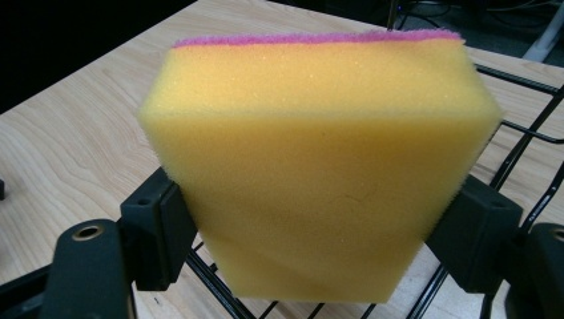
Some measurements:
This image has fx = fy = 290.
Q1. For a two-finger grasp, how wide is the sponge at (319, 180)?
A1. approximately 6 centimeters

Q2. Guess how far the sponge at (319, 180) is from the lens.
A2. approximately 6 centimeters

